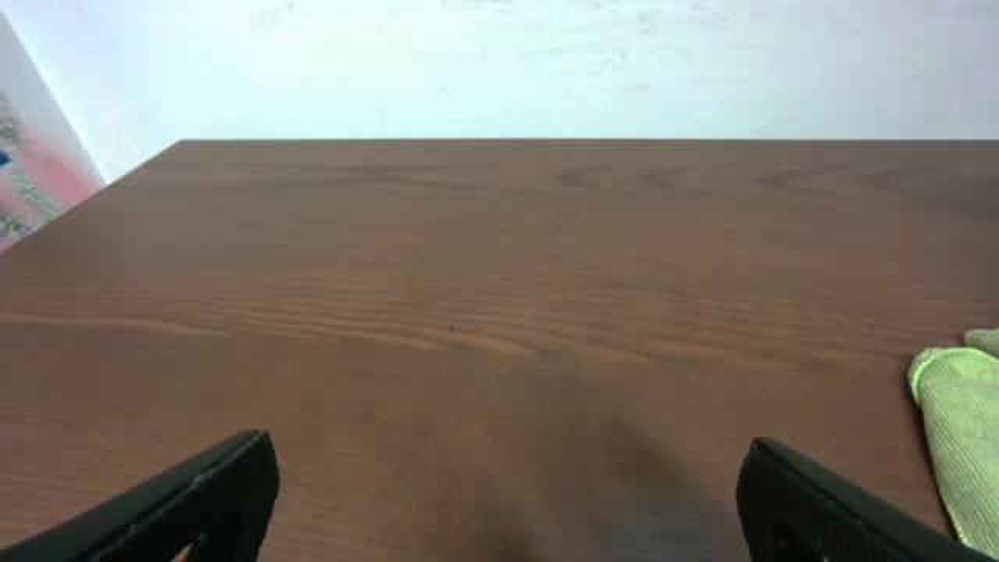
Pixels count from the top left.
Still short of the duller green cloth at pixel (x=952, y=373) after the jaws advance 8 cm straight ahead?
Yes.

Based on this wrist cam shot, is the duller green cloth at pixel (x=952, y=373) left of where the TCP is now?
No.

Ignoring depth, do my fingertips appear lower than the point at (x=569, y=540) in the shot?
No.

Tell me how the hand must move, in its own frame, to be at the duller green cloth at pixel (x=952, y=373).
Right by 24.5 cm, down by 9.3 cm, forward by 15.4 cm.

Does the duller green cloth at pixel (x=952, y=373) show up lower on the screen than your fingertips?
No.

